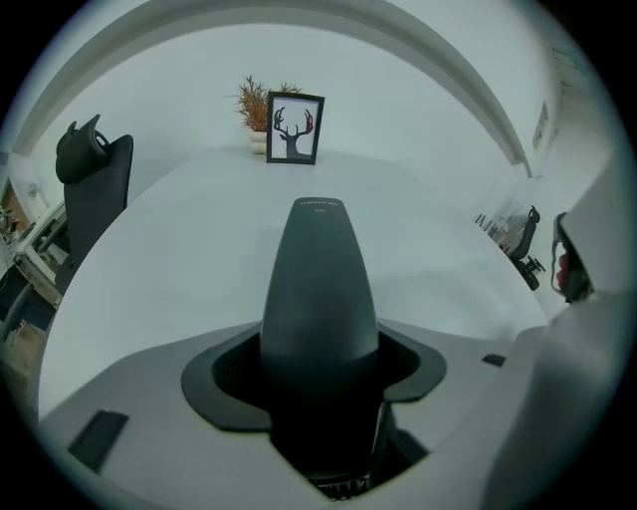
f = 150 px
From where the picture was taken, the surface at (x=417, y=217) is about 27.9 centimetres away.
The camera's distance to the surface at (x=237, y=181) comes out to 26.9 centimetres.
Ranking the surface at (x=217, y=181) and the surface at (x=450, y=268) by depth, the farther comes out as the surface at (x=217, y=181).
